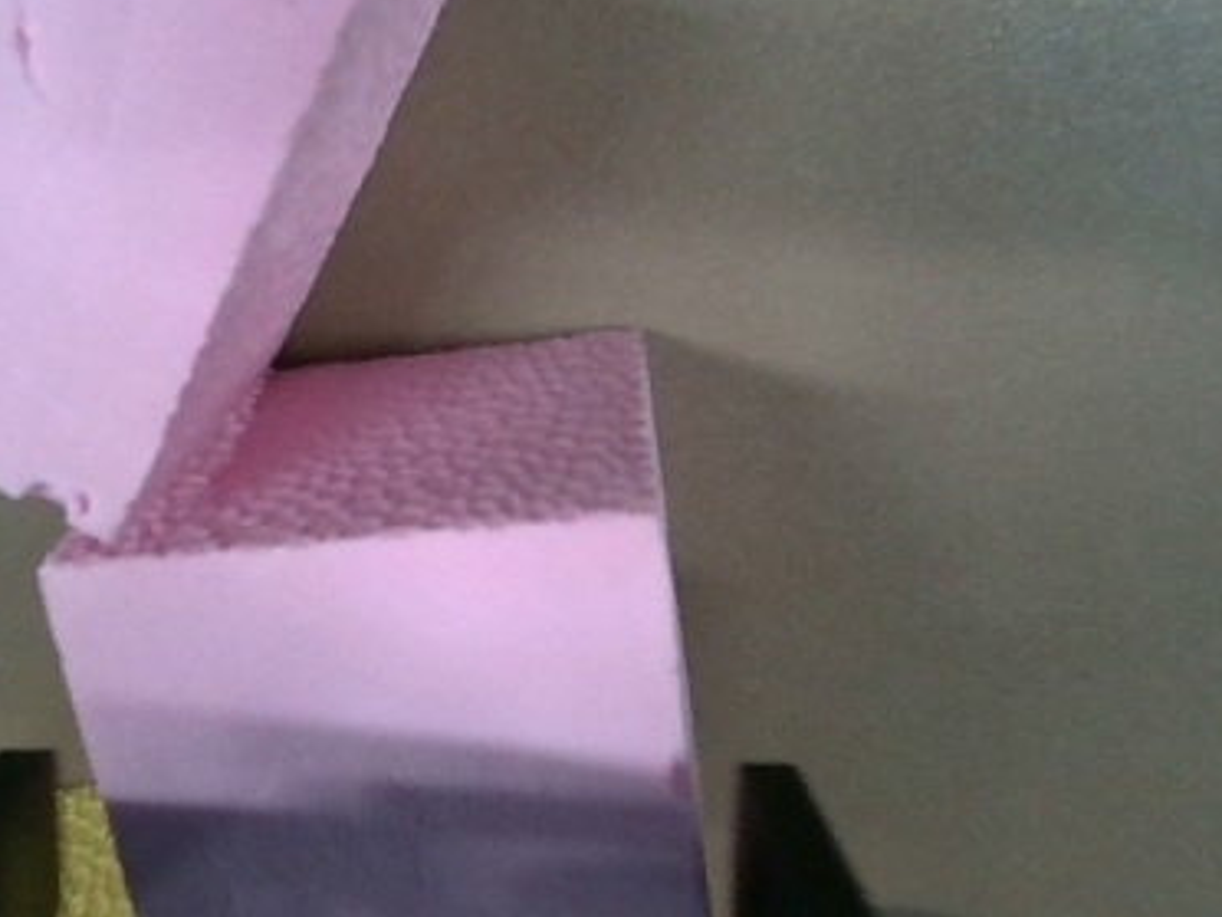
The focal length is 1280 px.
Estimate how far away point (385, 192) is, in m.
0.168
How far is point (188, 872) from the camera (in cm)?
13.0
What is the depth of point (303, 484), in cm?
13.4
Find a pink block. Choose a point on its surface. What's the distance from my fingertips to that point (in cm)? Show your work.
Where the fingertips would meet: pixel (396, 837), depth ≈ 16.4 cm
Pink block: pixel (376, 668), depth ≈ 12.1 cm
Forward = object depth − fingertip depth = 12.1 − 16.4 = -4.3 cm
Right of the fingertips ≈ 0.1 cm
Down from the fingertips ≈ -3.2 cm
Straight-line distance = √(forward² + right² + down²) = √((-4.3)² + 0.1² + (-3.2)²) = 5.4 cm
